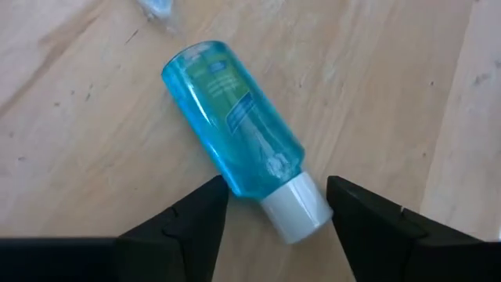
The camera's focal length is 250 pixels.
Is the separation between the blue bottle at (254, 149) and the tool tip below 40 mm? Yes
